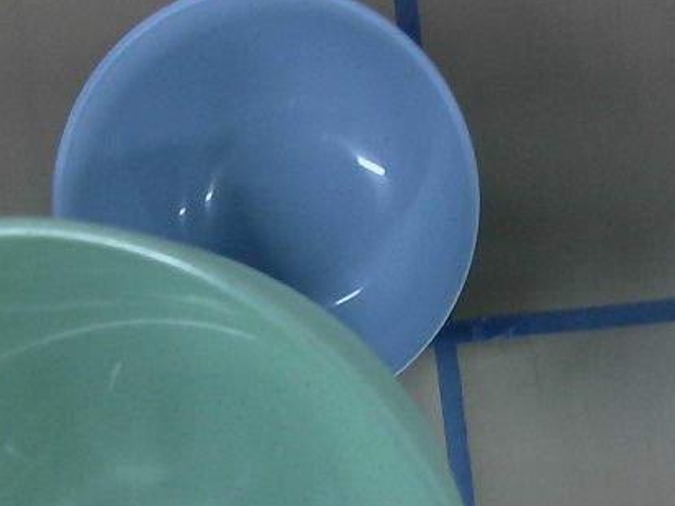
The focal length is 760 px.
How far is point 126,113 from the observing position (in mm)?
287

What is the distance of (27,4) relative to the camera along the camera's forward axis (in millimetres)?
352

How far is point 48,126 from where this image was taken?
35.1 cm

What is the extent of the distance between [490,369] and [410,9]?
6.21 inches

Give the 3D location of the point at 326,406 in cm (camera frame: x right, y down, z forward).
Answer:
(-0.3, 3.7, 18.1)

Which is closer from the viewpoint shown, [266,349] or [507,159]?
[266,349]

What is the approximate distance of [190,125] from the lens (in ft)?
1.017

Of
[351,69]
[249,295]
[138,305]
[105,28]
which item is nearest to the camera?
[249,295]

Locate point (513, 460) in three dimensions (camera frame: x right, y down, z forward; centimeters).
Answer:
(7.7, 9.1, 32.3)

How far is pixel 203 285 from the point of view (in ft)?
0.545

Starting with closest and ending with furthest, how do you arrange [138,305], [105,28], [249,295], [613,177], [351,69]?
1. [249,295]
2. [138,305]
3. [351,69]
4. [613,177]
5. [105,28]

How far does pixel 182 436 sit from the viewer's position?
193 millimetres

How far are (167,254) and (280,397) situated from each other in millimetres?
49

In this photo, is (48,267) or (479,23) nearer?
(48,267)

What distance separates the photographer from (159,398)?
0.630 feet

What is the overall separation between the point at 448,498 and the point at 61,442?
105 mm

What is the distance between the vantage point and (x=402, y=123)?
0.298m

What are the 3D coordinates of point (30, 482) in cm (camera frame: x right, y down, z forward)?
(-7.6, 5.7, 19.4)

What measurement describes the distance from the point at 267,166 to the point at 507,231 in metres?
0.105

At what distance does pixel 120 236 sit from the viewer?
0.158 m

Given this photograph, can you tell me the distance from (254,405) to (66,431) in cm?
4.9

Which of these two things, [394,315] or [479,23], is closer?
[394,315]

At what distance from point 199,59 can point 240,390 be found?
0.148 meters
